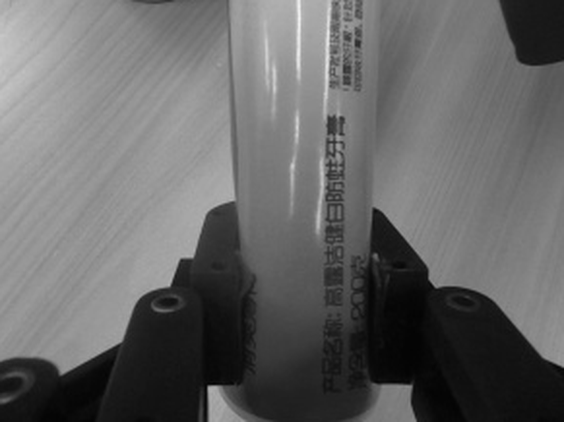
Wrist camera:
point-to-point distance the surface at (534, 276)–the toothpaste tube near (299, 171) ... 151mm
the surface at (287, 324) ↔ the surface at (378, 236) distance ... 27mm
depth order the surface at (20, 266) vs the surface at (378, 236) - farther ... the surface at (20, 266)
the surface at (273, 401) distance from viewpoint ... 80mm
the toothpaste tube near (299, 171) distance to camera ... 76mm
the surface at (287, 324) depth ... 79mm
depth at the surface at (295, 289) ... 78mm
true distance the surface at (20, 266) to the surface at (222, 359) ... 134mm
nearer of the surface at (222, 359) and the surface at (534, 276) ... the surface at (222, 359)
